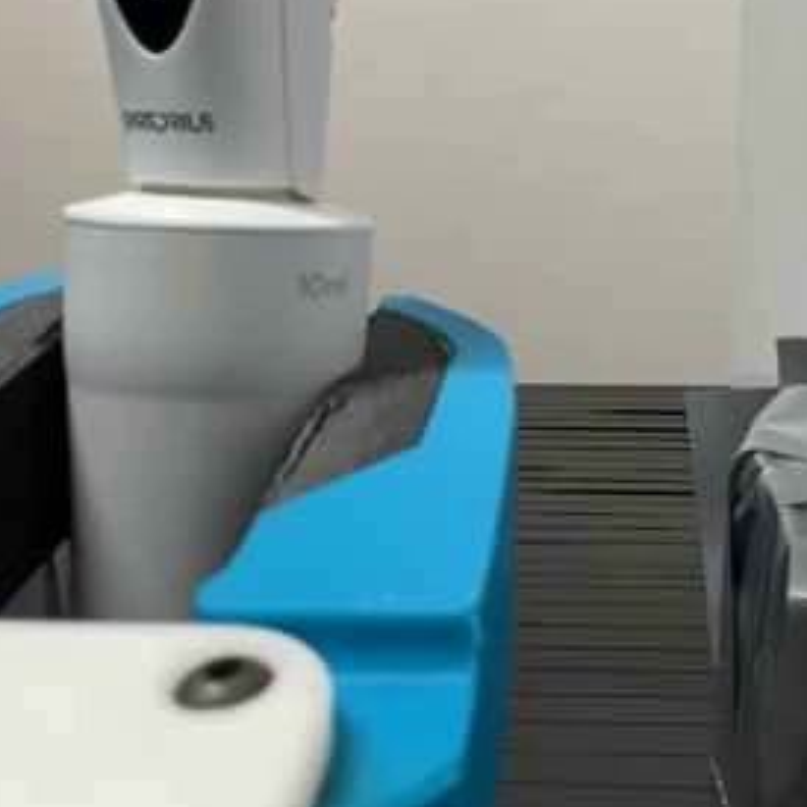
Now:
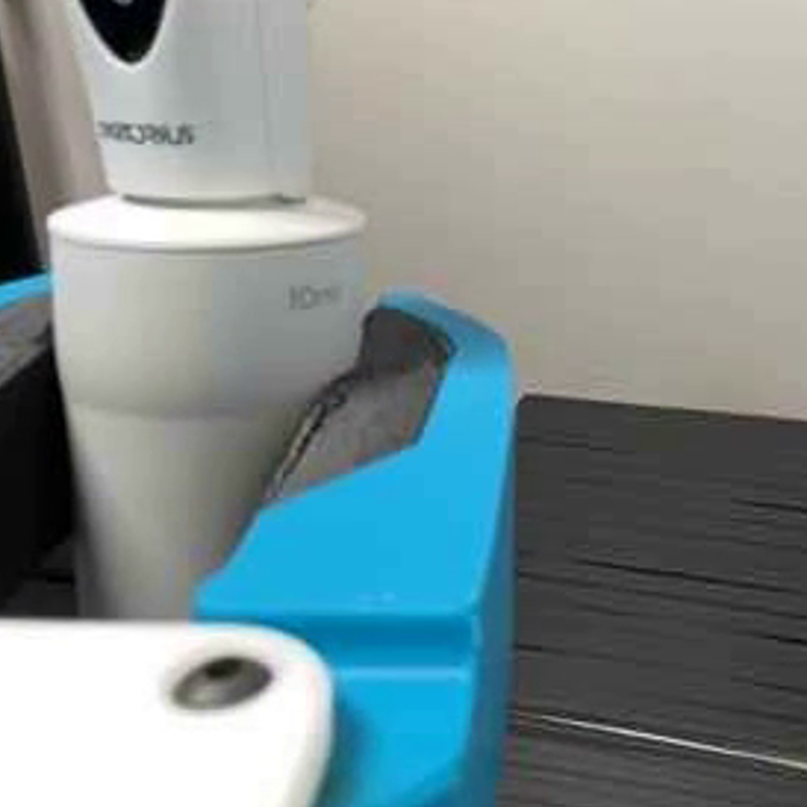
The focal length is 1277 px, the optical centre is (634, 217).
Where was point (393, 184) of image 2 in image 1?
hidden
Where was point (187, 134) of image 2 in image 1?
moved
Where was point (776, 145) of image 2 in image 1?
[520, 160]
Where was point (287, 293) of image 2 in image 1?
moved
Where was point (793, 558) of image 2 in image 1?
[558, 461]
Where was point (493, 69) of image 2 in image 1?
hidden
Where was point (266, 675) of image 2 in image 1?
on the gripper
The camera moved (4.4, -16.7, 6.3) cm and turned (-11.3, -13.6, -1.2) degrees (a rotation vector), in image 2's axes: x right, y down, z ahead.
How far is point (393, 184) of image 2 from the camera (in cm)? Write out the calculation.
In image 1: hidden, so can't triangulate
Estimated depth ~ 89.2 cm
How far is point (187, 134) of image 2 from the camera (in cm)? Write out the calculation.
In image 1: it moved, so can't triangulate
Estimated depth ~ 10.9 cm
